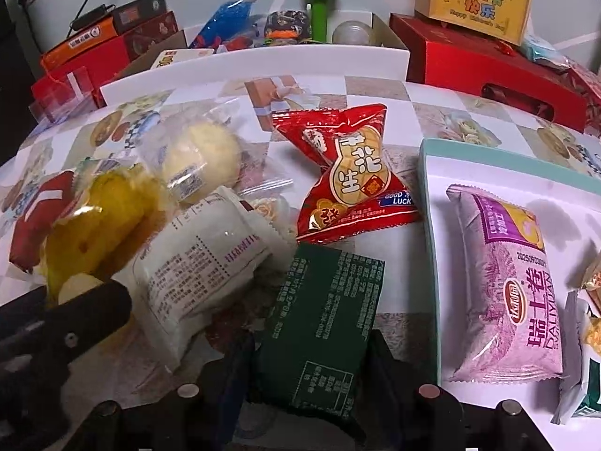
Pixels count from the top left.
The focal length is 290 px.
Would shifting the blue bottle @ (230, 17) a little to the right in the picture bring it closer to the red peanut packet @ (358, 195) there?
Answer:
yes
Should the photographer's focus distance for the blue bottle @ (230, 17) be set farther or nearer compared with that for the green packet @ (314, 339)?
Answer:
farther
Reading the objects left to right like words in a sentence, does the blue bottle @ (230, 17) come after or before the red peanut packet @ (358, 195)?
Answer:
before
